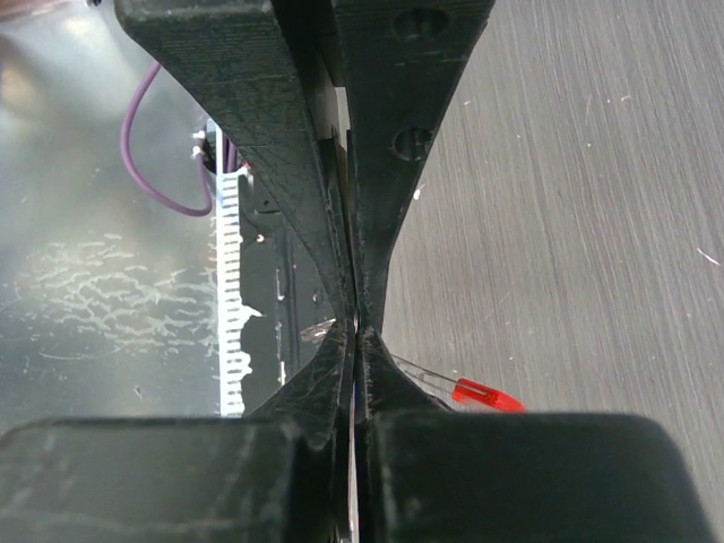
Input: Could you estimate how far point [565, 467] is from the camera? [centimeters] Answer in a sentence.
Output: The distance from the camera to point [565, 467] is 3.3 cm.
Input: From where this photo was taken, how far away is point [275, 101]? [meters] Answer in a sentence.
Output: Point [275, 101] lies at roughly 0.088 m from the camera.
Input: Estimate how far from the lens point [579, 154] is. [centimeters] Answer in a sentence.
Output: The distance between the lens and point [579, 154] is 51.4 cm.
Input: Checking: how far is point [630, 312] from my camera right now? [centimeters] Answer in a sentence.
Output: Point [630, 312] appears at a camera distance of 47.0 cm.
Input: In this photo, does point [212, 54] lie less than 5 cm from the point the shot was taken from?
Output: no
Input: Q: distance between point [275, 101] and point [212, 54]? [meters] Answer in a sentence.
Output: The estimated distance from point [212, 54] to point [275, 101] is 0.014 m.
